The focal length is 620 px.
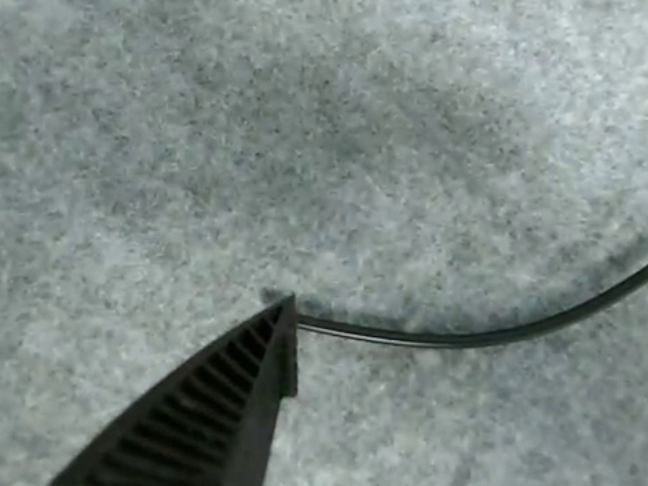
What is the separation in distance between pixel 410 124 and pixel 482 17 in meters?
0.038

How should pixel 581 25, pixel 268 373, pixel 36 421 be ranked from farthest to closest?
pixel 581 25 → pixel 36 421 → pixel 268 373

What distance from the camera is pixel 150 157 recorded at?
16.3 centimetres

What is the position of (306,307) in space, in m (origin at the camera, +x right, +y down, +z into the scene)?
(-0.005, 0.017, 0.163)

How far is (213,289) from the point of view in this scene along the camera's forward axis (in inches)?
6.36

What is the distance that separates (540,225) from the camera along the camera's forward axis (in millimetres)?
171

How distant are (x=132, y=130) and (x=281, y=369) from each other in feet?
0.255

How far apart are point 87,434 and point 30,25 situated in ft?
0.347

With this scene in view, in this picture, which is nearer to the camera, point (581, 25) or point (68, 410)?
point (68, 410)

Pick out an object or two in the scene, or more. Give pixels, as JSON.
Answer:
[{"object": "black cord", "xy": [498, 333]}]

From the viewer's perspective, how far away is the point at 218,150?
0.541 ft

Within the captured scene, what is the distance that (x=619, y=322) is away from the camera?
0.559 feet

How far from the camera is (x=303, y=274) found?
0.164 m

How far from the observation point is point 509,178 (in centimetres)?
17.1

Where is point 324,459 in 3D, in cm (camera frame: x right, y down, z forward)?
(0.0, 5.5, 16.0)

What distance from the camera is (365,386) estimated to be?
16.2cm

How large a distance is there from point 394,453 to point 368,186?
7.0 centimetres
